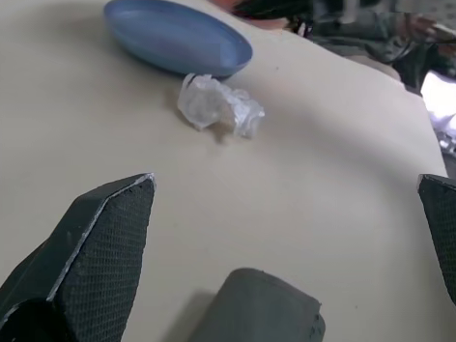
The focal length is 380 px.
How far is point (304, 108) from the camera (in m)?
0.472
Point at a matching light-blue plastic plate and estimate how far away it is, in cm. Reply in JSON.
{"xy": [178, 35], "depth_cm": 51.4}
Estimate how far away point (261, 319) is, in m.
0.190
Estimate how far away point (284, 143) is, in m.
0.394
